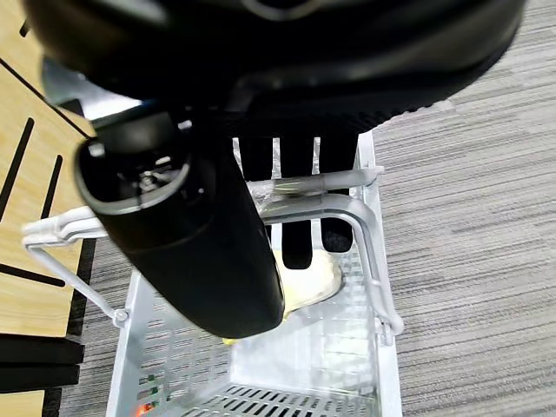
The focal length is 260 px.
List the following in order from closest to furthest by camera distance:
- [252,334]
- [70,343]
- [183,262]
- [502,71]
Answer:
[183,262] < [252,334] < [70,343] < [502,71]

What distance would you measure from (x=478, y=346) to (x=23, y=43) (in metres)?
1.285

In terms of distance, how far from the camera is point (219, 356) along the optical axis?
15.19 inches

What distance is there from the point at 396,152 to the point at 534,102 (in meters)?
0.430

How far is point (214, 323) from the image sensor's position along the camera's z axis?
0.282ft

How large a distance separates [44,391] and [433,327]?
2.639 feet

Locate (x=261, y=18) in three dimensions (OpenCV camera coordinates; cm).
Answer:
(-0.2, -2.8, 3.8)

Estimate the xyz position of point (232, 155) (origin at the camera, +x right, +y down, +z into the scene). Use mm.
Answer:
(-11, -15, 66)

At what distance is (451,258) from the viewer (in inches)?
23.61

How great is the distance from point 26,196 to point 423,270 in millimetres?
901

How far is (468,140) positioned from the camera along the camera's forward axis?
28.84 inches

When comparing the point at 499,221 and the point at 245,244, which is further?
the point at 499,221

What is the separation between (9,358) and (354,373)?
60.4 centimetres

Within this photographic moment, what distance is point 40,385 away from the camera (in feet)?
1.677

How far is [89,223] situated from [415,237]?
0.657 metres

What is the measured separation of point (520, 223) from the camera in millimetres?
607

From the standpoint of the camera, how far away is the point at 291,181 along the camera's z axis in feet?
0.348

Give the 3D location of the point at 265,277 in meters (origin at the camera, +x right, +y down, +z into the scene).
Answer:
(-0.004, 0.018, 0.080)

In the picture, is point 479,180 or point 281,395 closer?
point 281,395

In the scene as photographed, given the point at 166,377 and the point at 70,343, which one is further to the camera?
the point at 70,343

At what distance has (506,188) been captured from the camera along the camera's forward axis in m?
0.652

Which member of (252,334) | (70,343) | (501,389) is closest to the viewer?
(252,334)

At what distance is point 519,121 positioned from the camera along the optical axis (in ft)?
2.405
